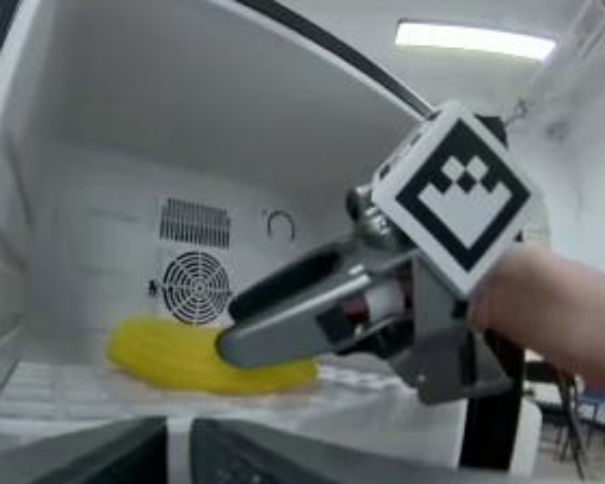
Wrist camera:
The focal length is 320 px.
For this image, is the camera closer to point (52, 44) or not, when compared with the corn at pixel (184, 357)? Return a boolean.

True

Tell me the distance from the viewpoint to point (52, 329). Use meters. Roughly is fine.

0.23 meters

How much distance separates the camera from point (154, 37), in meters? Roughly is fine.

0.17 meters

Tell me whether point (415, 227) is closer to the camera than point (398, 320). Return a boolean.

True

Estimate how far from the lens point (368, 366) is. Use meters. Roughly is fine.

0.38 meters

